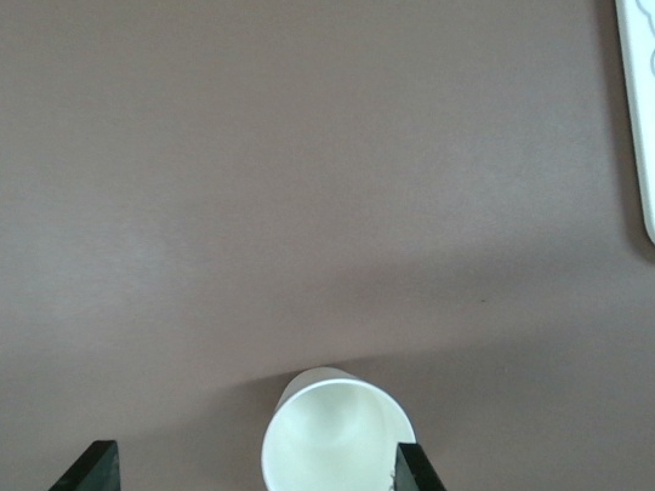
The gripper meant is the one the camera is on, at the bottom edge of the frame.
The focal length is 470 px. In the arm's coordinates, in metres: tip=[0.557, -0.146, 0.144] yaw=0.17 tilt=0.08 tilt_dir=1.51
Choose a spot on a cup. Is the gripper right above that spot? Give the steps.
Cup: pixel (337, 464)
Where the gripper would land: (267, 383)
Offset right in the image ≈ 0.042 m
Offset up in the image ≈ -0.044 m
Image right, in the arm's axes = (cos(yaw), sin(yaw)) = (cos(0.17), sin(0.17)) = (0.986, 0.169)
Image up, in the arm's axes = (-sin(yaw), cos(yaw)) = (-0.169, 0.986)
Move = offset right * image right + offset up * image up = 0.042 * (0.986, 0.169) + (-0.044) * (-0.169, 0.986) = (0.049, -0.036) m
Target = tip + move = (0.557, -0.146) + (0.049, -0.036) = (0.606, -0.182) m
Length of the move = sqrt(0.049^2 + (-0.036)^2) = 0.061 m
Lined up (within 0.02 m)? 0.061 >= 0.02, so no
